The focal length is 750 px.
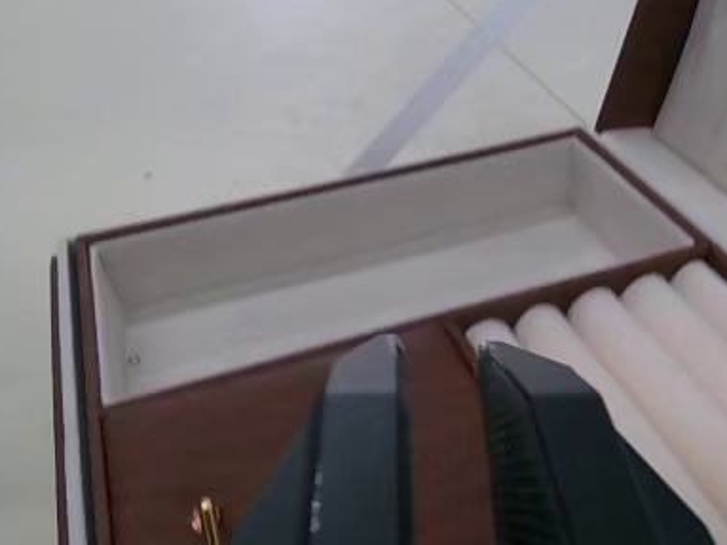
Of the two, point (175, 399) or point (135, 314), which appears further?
point (135, 314)

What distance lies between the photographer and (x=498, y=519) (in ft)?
0.262

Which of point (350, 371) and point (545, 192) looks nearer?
point (350, 371)

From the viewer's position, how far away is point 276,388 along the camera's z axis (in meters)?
0.156

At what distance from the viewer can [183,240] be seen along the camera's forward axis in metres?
0.210

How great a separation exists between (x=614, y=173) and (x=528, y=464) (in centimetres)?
16.4

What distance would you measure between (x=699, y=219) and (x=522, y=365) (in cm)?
14.0

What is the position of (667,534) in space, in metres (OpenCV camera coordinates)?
(0.026, 0.023, 0.062)

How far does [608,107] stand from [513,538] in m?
0.192

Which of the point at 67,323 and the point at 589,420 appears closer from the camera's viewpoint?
the point at 589,420

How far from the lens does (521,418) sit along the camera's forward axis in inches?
2.90

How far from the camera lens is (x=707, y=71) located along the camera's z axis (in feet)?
0.711

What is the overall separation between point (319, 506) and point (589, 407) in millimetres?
30

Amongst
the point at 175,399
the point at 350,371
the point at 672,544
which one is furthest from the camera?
the point at 175,399

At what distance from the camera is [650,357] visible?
161 mm

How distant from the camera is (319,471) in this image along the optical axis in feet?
0.221

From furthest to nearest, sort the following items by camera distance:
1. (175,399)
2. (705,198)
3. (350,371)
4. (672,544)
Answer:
(705,198) > (175,399) > (350,371) > (672,544)

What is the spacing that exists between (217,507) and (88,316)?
0.223 feet

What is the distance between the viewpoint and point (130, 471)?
14.2 centimetres

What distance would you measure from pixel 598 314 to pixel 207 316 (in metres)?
0.112

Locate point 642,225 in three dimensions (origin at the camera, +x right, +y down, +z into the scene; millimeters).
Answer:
(79, -13, 207)

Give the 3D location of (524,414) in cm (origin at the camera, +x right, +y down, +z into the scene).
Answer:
(1.6, 1.4, 7.4)

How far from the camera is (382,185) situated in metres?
0.219
